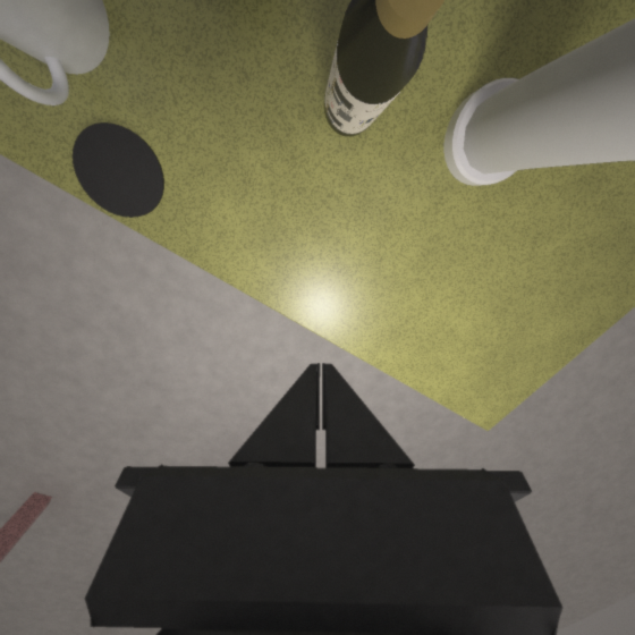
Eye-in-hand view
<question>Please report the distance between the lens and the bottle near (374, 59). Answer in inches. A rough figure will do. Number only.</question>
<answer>6</answer>
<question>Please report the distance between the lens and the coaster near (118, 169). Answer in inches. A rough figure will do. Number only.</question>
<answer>11</answer>
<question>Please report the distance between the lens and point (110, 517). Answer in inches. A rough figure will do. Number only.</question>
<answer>62</answer>
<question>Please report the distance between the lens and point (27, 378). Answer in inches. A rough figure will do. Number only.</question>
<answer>45</answer>
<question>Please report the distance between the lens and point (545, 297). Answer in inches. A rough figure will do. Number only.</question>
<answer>14</answer>
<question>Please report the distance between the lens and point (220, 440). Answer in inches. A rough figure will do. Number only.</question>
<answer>54</answer>
